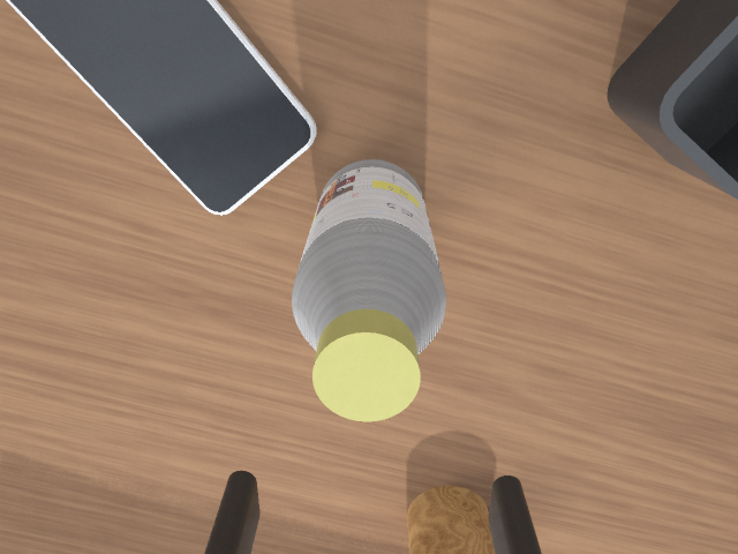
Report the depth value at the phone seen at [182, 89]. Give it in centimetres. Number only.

25.3

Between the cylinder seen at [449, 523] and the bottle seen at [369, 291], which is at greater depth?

cylinder

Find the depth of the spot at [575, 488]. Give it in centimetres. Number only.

36.3

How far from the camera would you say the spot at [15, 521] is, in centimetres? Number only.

38.4

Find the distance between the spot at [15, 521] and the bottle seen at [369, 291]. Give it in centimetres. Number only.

36.2

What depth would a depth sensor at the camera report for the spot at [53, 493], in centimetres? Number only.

37.2

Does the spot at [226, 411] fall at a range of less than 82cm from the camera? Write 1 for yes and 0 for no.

1

